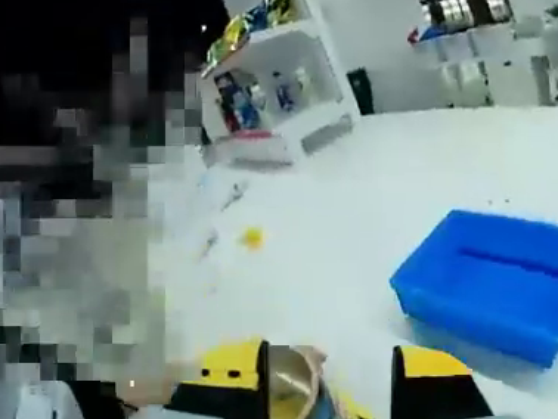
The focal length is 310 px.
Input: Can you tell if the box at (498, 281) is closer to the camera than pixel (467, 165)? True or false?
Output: True.
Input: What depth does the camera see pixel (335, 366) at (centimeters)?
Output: Approximately 36.9 cm.
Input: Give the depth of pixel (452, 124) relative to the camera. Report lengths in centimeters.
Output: Approximately 89.1 cm.
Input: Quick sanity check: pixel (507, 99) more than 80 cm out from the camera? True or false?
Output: True.
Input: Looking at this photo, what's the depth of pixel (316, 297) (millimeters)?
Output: Approximately 506 mm.
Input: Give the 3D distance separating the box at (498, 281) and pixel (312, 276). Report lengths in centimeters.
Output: Approximately 32.2 cm.
